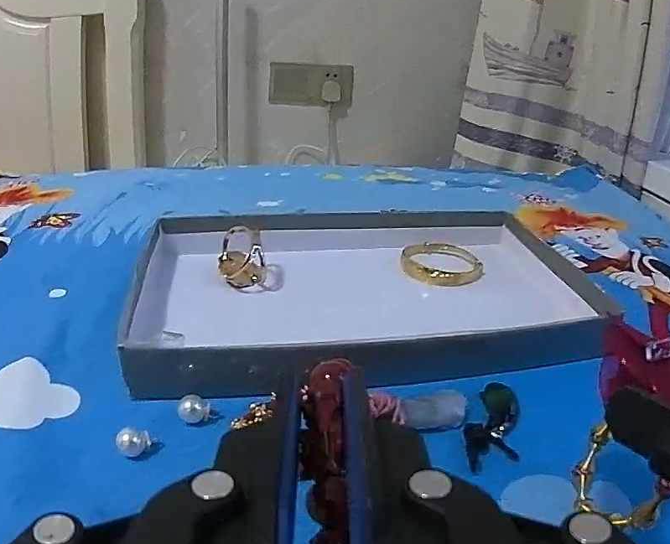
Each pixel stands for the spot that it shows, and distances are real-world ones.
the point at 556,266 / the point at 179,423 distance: 28.0 cm
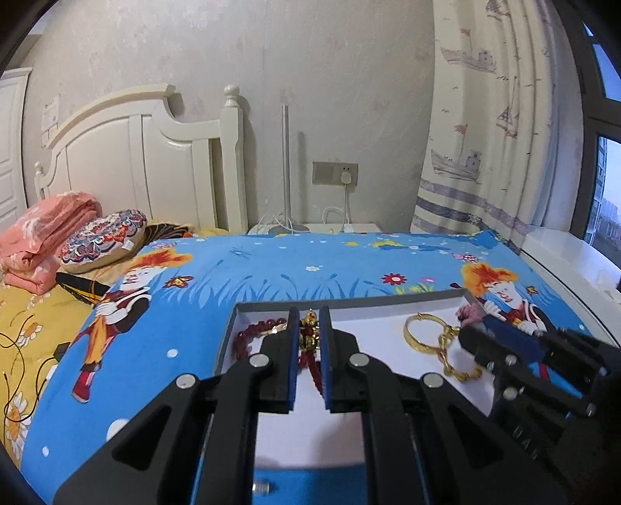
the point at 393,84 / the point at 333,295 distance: 86.3 cm
